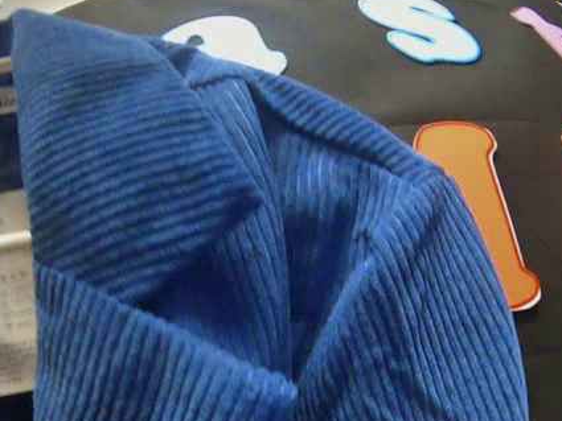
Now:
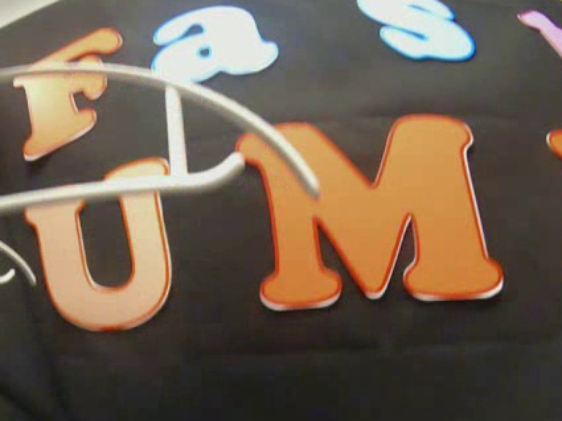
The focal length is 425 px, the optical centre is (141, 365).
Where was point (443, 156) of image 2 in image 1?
[470, 163]
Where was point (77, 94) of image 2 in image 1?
hidden
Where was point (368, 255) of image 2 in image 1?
hidden
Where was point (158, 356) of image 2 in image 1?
hidden
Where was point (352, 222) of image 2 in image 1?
hidden
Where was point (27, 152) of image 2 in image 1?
hidden
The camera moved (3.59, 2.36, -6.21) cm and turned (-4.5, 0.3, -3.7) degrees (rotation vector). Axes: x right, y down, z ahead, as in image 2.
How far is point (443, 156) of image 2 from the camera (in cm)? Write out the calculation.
Same point in image 1: (470, 163)
Lens distortion: too large to triangulate
Depth by eye ≈ 41.4 cm
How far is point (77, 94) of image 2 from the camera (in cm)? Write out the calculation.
Same point in image 1: hidden, so can't triangulate
Depth by eye ≈ 64.9 cm
